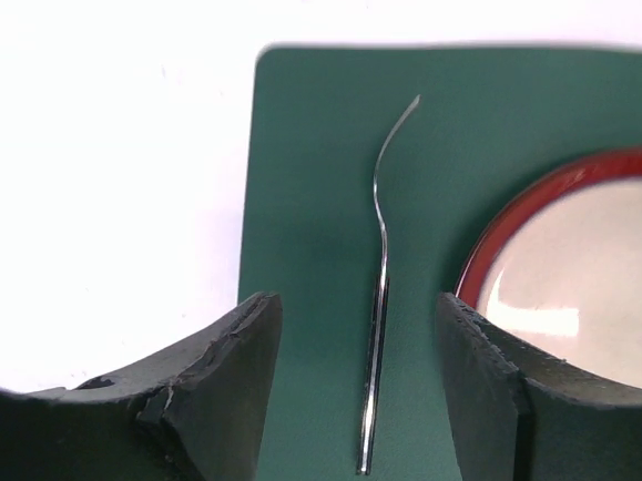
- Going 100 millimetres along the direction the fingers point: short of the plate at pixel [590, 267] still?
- No.
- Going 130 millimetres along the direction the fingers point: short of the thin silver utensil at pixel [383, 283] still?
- No.
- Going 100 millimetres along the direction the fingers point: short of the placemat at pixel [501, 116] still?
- Yes.
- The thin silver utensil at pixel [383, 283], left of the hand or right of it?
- Right.
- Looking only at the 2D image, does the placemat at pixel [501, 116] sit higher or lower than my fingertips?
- Higher.
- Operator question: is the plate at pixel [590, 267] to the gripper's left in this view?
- No.
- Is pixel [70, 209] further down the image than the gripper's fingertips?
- No.
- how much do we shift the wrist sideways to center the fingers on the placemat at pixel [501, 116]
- Right by 83 millimetres.
